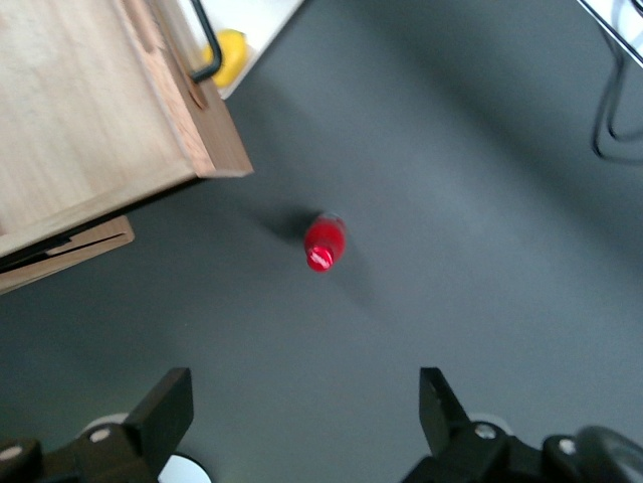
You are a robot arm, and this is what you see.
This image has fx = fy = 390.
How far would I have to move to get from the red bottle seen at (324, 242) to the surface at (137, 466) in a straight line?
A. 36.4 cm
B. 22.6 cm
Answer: A
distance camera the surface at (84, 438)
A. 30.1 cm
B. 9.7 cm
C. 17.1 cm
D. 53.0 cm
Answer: B
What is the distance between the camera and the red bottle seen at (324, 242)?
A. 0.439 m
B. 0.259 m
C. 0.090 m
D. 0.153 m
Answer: A
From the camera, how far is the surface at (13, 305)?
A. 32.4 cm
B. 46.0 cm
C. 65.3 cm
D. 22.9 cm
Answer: C
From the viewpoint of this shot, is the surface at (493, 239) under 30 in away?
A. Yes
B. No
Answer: A
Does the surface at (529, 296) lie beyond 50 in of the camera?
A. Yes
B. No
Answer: B
